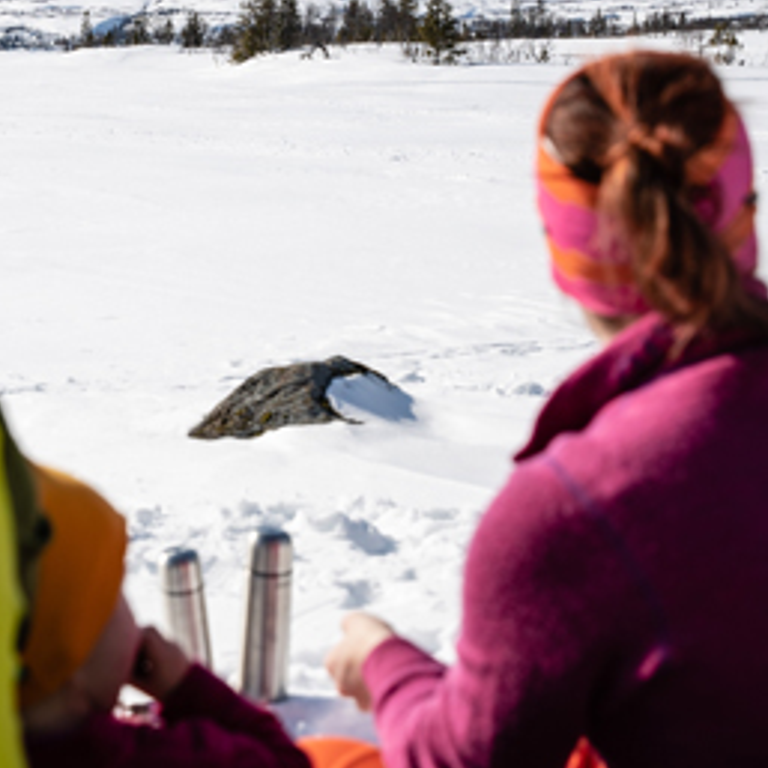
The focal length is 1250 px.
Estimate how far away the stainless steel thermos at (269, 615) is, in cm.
248.8
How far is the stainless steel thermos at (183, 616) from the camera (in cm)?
242.2
